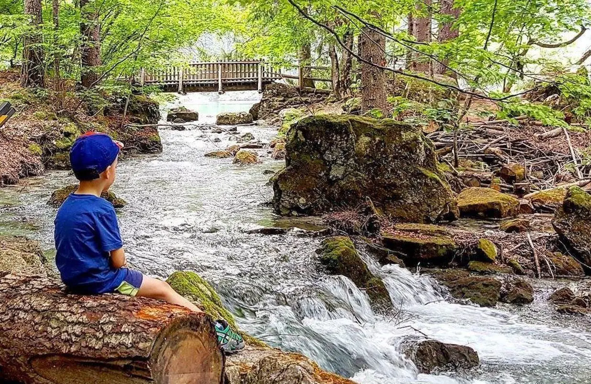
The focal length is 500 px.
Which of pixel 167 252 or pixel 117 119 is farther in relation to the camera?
pixel 117 119

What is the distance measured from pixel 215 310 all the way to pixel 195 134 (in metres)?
21.0

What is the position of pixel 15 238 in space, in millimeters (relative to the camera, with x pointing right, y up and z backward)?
(-3034, -506, -5445)

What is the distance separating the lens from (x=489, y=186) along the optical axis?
11.8 meters

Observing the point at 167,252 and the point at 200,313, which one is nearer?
the point at 200,313

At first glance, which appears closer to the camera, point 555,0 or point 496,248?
point 555,0

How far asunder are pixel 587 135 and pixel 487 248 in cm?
751

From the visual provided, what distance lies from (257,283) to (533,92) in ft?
42.8

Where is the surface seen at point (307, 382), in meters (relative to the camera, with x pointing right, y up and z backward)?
(0.07, -1.06, -2.81)

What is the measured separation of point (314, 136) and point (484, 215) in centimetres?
373

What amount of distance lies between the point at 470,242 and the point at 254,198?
5121mm

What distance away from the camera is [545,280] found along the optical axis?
292 inches

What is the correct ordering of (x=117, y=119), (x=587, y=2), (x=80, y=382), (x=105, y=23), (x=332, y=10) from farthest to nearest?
(x=117, y=119) → (x=105, y=23) → (x=587, y=2) → (x=332, y=10) → (x=80, y=382)

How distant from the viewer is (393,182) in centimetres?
985

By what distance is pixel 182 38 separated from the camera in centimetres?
1730

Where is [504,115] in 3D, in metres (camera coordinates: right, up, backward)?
(2.13, 0.78, -5.12)

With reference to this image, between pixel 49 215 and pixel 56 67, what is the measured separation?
26.5ft

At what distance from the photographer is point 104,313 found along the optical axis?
2777 millimetres

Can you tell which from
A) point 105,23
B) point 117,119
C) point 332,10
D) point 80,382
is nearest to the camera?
point 80,382

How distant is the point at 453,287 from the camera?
7152 mm

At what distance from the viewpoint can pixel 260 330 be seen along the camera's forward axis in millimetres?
5637

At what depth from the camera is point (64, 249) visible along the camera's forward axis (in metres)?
2.98

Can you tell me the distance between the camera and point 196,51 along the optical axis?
48.1 meters
